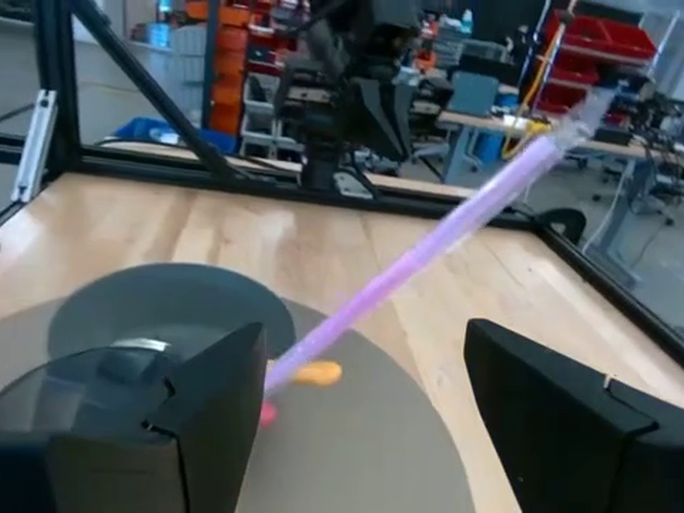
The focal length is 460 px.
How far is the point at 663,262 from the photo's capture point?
11.686 feet

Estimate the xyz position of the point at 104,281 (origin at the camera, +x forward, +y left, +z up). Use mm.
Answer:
(337, 179, -19)

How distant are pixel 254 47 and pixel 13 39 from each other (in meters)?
4.568

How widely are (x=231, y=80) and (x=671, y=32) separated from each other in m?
5.080

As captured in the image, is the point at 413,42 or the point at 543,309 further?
the point at 543,309

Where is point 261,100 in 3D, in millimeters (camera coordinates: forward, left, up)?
(2384, 422, 813)

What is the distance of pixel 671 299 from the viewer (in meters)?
3.006

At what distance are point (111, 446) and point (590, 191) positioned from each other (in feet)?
17.593

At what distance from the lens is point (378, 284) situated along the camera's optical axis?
154mm

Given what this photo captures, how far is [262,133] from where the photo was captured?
7.875 ft

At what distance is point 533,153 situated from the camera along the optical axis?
13.4cm

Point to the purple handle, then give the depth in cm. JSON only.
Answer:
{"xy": [419, 255], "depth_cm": 14.8}

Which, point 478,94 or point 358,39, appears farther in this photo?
point 478,94

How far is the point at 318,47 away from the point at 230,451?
0.439 metres

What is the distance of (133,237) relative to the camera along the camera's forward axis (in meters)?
0.521

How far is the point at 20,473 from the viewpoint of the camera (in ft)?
0.111

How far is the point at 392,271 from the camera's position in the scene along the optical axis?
15.2cm

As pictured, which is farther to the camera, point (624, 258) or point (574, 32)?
point (574, 32)
